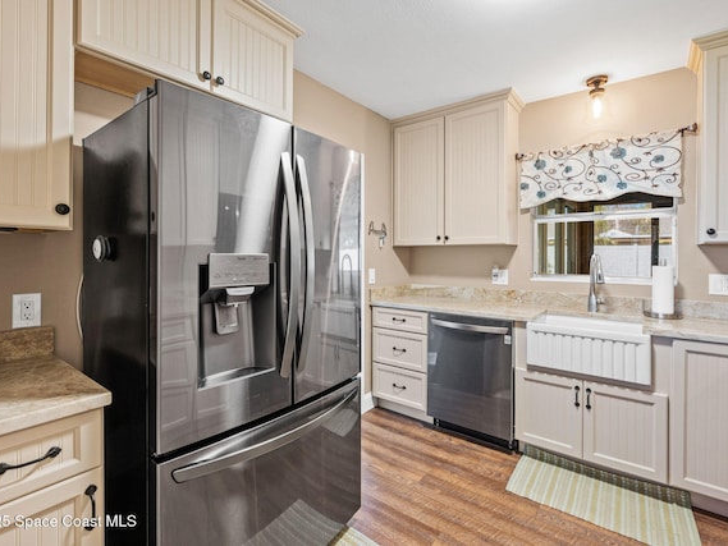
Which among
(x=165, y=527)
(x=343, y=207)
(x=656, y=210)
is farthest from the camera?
(x=656, y=210)

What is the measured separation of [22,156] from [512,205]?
2.78 metres

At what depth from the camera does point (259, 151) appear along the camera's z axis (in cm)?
125

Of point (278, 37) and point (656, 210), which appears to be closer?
point (278, 37)

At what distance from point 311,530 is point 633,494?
175 cm

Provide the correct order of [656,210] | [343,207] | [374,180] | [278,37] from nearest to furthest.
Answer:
[343,207], [278,37], [656,210], [374,180]

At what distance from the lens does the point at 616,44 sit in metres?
2.09

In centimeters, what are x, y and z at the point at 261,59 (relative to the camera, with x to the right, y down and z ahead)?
(-50, -104, 184)

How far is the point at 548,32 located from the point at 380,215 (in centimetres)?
171

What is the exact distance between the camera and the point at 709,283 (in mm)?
2265

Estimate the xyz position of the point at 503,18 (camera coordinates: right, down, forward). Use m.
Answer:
(0.71, -1.29, 1.88)

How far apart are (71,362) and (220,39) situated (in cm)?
150

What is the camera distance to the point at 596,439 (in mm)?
2083

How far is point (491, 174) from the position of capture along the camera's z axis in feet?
9.26

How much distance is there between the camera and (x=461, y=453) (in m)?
2.44

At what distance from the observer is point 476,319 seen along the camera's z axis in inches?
98.4

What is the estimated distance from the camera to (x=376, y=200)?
3203 mm

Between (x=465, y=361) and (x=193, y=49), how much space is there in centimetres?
230

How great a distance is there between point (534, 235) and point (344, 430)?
84.5 inches

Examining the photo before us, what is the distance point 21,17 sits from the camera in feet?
3.71

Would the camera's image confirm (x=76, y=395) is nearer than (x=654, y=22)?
Yes

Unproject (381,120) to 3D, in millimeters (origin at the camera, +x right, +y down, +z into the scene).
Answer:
(161, -1335, 3272)

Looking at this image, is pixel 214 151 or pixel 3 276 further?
pixel 3 276
